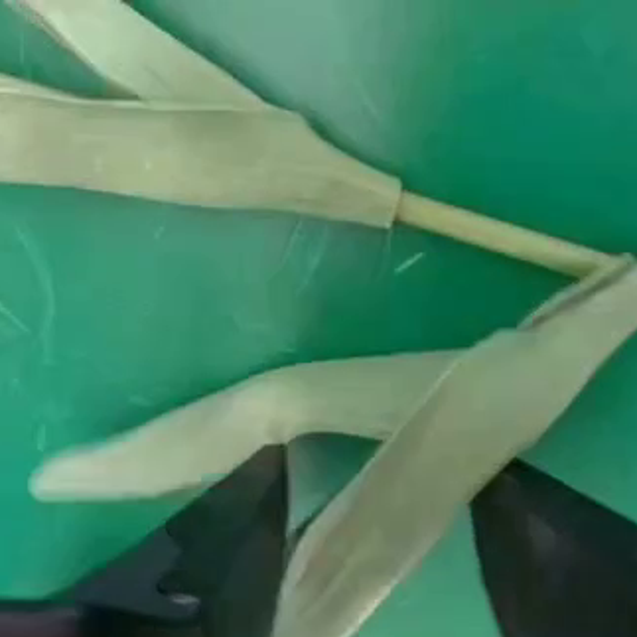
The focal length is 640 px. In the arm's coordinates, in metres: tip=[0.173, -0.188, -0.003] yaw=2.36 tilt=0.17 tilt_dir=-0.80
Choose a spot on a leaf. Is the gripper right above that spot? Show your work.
Leaf: at (202, 156)
Going straight down, the gripper lands at: (360, 472)
Offset right in the image ≈ -0.026 m
Offset up in the image ≈ 0.052 m
Image right, in the arm's axes = (cos(yaw), sin(yaw)) = (cos(2.36), sin(2.36)) = (-0.710, 0.704)
Image up, in the arm's axes = (-sin(yaw), cos(yaw)) = (-0.704, -0.710)
Move = offset right × image right + offset up × image up = -0.026 × (-0.710, 0.704) + 0.052 × (-0.704, -0.710) = (-0.018, -0.055) m
New position = tip + move = (0.173, -0.188) + (-0.018, -0.055) = (0.155, -0.243) m
Distance to move = √((-0.018)² + (-0.055)²) = 0.058 m
Lined up (within 0.02 m)? 0.058 ≥ 0.02, so no
